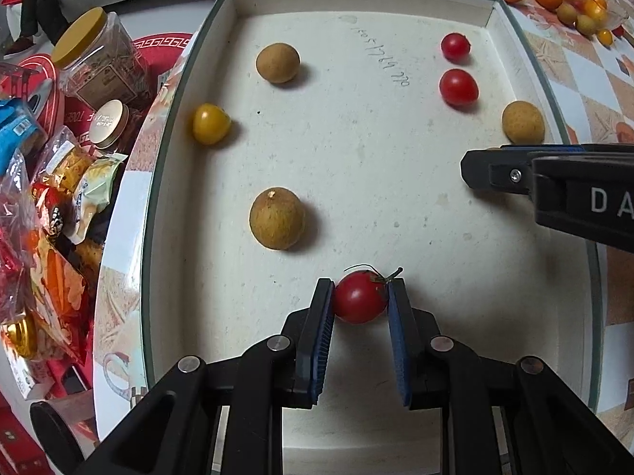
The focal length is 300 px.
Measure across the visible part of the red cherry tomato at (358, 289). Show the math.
Actual size ≈ 2.2 cm
Edge pixels: (356, 270), (362, 323)
Apparent size = sqrt((362 - 356)^2 + (323 - 270)^2) = 53 px
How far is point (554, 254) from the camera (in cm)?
14.4
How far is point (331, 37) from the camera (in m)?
0.176
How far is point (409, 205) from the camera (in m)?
0.146
